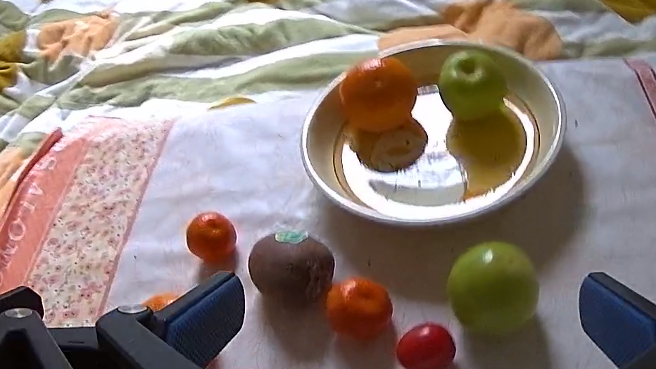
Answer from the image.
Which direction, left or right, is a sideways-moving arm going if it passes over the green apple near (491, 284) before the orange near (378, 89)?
left
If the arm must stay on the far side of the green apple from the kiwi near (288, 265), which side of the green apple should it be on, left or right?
right
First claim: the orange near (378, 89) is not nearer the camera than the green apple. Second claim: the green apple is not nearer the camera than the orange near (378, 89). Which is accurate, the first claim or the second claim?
the first claim
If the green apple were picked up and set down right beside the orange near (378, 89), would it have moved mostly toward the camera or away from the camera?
away from the camera
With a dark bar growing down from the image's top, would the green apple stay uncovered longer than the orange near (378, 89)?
yes
